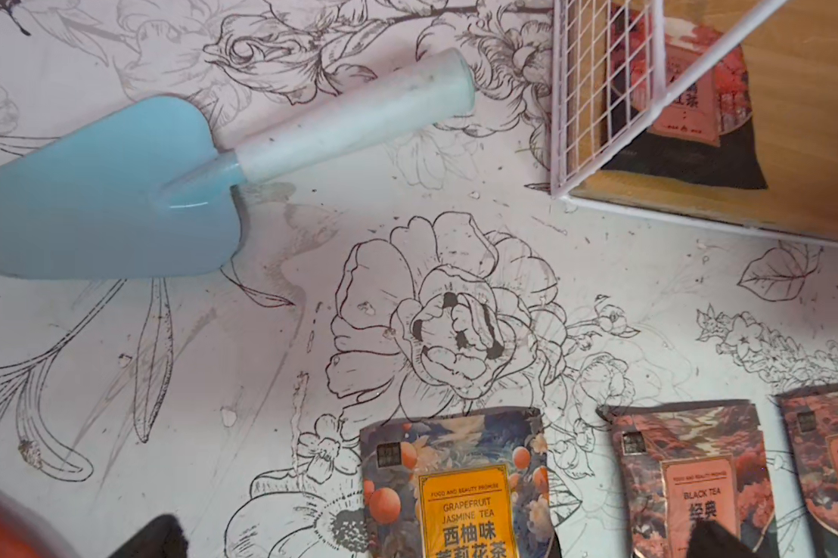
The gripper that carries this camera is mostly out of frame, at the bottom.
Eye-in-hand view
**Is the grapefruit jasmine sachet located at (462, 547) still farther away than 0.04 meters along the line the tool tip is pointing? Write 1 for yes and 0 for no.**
1

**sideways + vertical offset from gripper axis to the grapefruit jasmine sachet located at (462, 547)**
right: 0.009 meters; down: 0.091 meters

